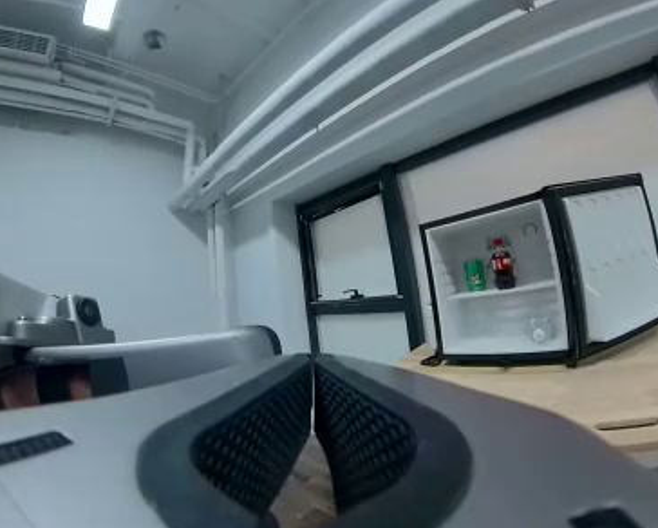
> Work out whether the open white mini fridge at 543,320 or pixel 315,290 is the more distant one.
(A) the open white mini fridge at 543,320
(B) pixel 315,290
B
> Which sits further from the lens, pixel 331,216 or pixel 380,344?
(A) pixel 380,344
(B) pixel 331,216
B
> Estimate how far from the lens pixel 228,78 is.
(A) 8.95 m
(B) 2.40 m
(C) 4.63 m
B
